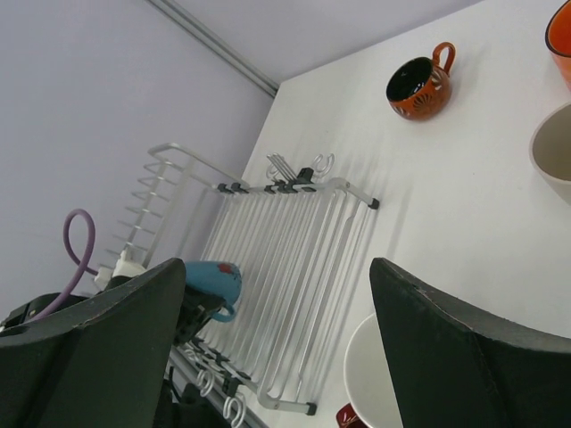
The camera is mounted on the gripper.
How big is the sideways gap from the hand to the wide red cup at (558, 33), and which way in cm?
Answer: 26.6 cm right
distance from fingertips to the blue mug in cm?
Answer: Roughly 37.3 cm
